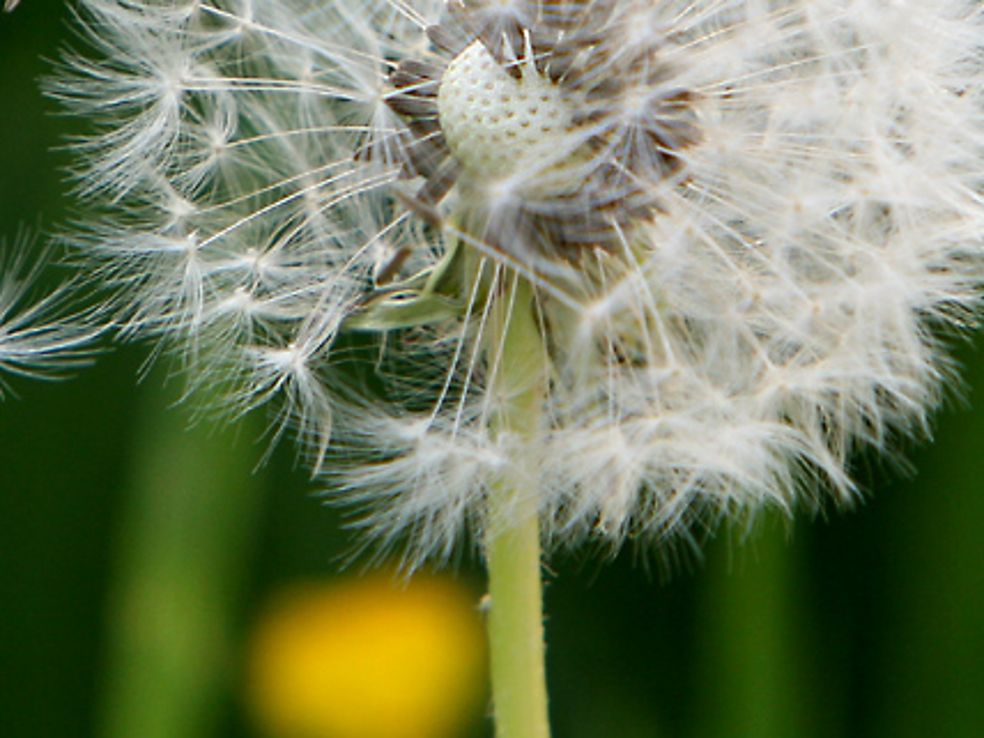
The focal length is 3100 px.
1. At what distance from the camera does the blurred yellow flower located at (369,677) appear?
Somewhere near 11.1 in.
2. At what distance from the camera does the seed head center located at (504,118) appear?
Somewhere near 5.4 in.
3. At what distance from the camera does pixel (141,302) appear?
Somewhere near 5.9 in.
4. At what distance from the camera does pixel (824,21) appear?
Somewhere near 6.1 in.
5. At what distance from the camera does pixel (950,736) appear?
Somewhere near 11.0 in.
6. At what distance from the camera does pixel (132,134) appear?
Somewhere near 6.2 in.
